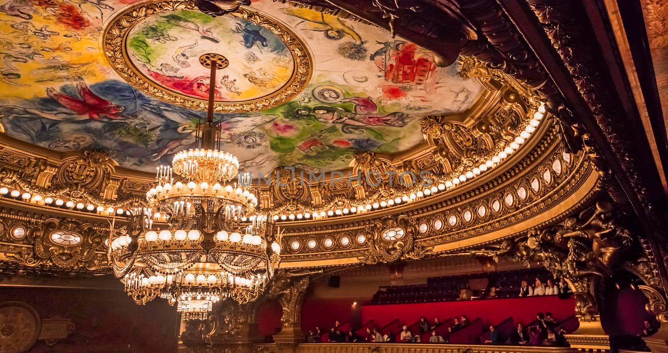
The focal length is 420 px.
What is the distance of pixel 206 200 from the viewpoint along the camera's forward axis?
7.88 metres

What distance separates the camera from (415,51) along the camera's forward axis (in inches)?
323

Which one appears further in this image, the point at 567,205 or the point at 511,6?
the point at 567,205

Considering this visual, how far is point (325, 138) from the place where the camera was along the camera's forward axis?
1256cm

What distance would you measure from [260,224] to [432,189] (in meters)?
5.63

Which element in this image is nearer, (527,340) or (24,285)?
(527,340)

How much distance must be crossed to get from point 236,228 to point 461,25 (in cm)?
892

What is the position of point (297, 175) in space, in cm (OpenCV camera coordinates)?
(-132, -4, 1498)

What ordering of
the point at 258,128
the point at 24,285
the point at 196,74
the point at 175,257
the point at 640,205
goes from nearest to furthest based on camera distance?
1. the point at 640,205
2. the point at 175,257
3. the point at 196,74
4. the point at 258,128
5. the point at 24,285

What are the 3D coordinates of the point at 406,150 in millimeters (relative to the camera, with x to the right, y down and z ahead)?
(2222, -805, 12922)

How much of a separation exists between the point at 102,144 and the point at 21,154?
217 centimetres

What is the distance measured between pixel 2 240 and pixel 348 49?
38.9 ft

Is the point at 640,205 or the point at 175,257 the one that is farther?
the point at 175,257

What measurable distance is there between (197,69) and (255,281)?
4818 millimetres

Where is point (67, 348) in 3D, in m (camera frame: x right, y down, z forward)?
(-9.56, 6.17, 15.00)

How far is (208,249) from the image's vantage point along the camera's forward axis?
7527 mm

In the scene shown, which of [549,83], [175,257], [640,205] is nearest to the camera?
[549,83]

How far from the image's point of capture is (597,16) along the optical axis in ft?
7.18

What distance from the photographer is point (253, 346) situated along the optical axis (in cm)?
1680

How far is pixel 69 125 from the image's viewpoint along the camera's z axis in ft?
37.7

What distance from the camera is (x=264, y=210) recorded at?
15.4 m

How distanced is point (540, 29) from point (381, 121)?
8.94m

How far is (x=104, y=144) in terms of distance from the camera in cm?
1280
